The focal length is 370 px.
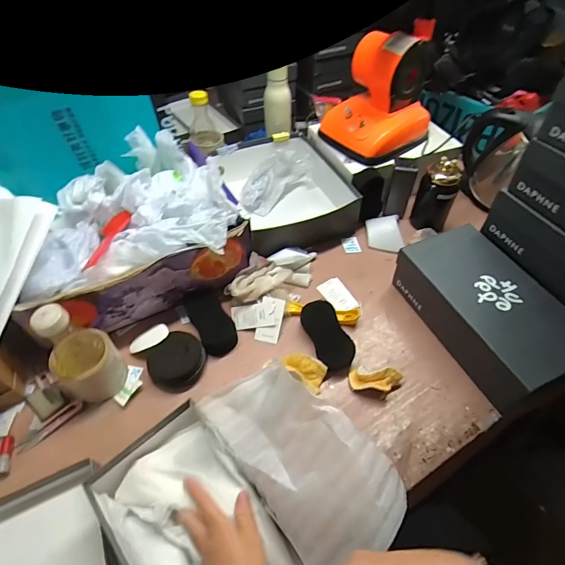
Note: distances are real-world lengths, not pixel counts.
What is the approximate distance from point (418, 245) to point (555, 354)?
0.868 feet

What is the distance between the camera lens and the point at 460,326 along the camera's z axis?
587 millimetres

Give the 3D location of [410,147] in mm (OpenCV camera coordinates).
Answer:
(290, -306, 844)

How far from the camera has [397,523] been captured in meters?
0.373

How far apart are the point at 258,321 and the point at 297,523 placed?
1.091 ft

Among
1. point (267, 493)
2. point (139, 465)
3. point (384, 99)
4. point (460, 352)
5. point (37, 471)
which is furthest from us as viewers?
point (384, 99)

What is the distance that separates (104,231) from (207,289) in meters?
0.206

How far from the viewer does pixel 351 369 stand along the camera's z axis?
2.044ft

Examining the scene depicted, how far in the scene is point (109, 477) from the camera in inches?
18.57

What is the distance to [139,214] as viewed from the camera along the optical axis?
67.0 centimetres

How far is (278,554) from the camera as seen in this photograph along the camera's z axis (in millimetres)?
422

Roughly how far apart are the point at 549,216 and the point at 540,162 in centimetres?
8.3

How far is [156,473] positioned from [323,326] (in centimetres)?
33.3

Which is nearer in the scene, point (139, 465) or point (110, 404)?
point (139, 465)

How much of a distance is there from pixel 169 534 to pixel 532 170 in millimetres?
706

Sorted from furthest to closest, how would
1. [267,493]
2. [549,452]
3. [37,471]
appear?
[549,452], [37,471], [267,493]

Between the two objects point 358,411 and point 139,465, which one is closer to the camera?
point 139,465

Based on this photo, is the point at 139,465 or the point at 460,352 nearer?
the point at 139,465

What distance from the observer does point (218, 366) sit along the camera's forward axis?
0.636m

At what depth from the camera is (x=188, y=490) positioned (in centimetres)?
44.7

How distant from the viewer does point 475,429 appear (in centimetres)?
55.9

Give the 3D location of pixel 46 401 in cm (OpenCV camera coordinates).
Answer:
(-37.4, 18.9, 58.9)

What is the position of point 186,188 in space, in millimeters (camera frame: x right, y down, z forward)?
(-182, -177, 704)
